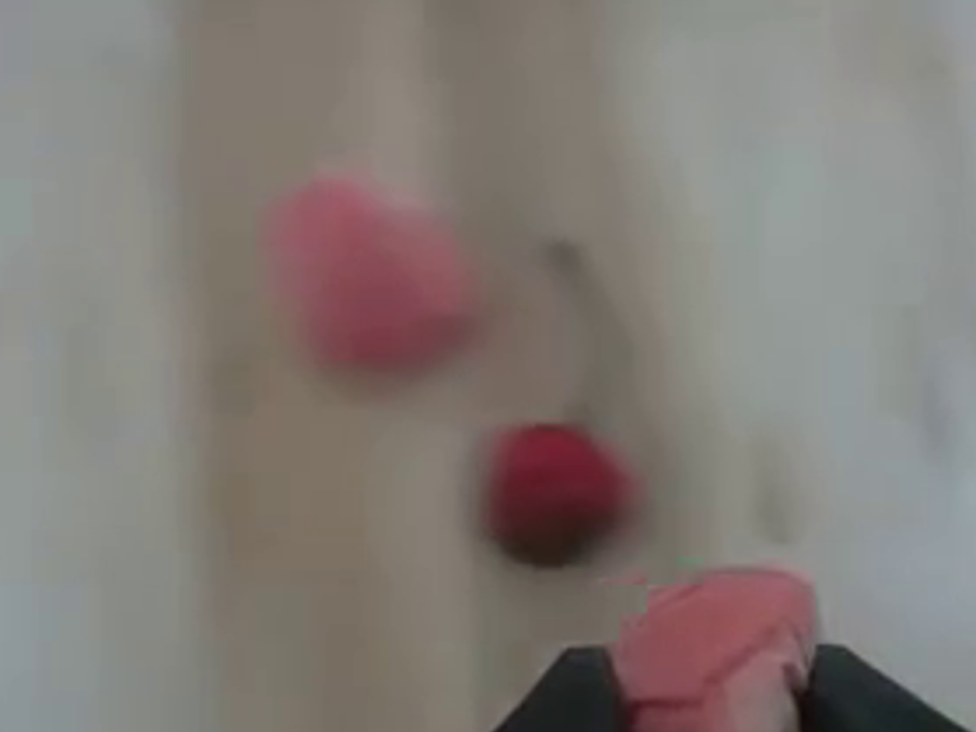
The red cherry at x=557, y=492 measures 0.021 m across.
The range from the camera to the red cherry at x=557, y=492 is 0.164 m.
